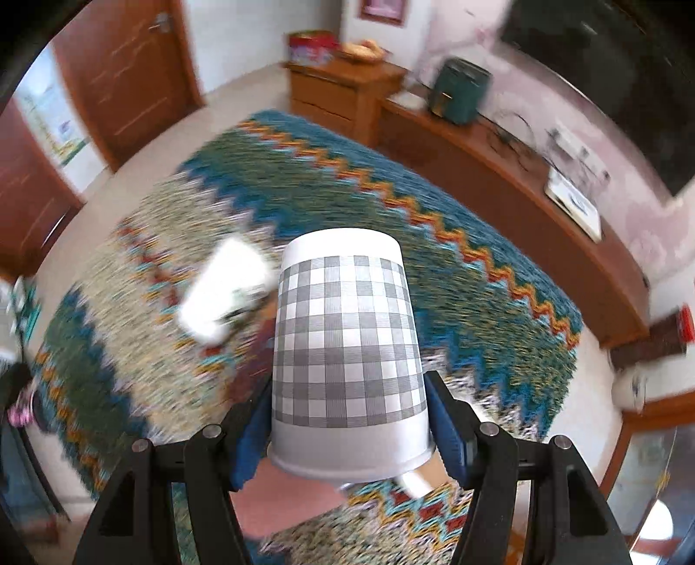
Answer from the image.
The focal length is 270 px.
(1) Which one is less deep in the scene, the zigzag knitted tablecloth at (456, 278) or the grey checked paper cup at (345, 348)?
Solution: The grey checked paper cup.
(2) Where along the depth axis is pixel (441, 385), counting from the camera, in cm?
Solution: 9.7 centimeters.
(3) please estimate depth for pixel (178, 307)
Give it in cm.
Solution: 24.3 centimeters.
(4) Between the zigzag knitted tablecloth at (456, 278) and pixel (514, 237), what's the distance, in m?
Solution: 1.001 meters.
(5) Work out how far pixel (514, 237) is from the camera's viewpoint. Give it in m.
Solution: 1.021 meters.
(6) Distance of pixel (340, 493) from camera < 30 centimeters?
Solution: Yes.
